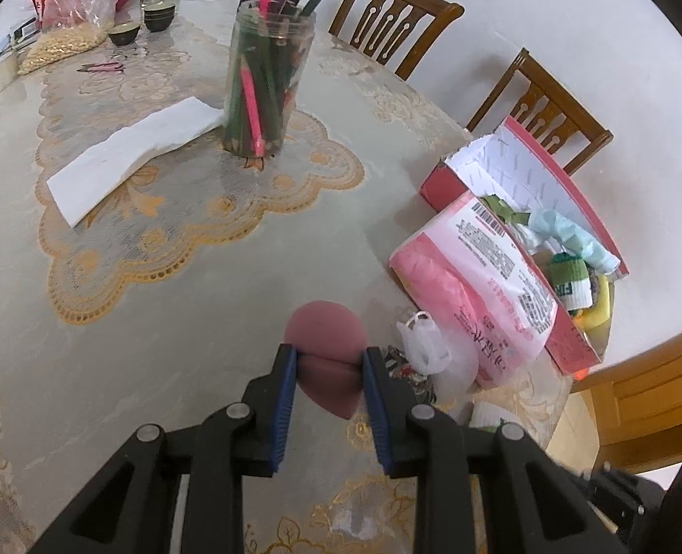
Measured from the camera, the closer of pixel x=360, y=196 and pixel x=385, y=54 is pixel x=360, y=196.
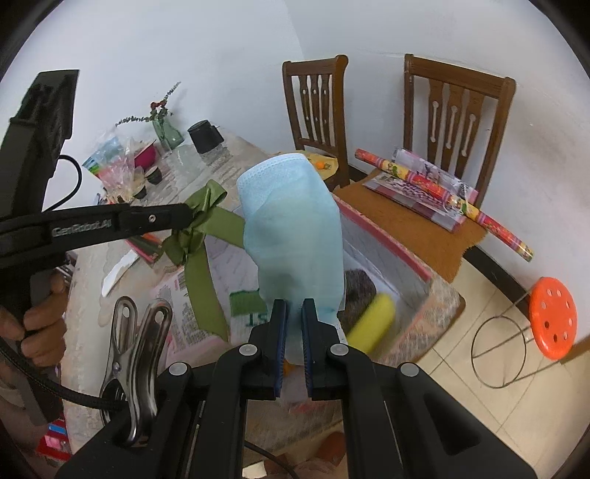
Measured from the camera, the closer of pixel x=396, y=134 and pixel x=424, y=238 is pixel x=424, y=238.
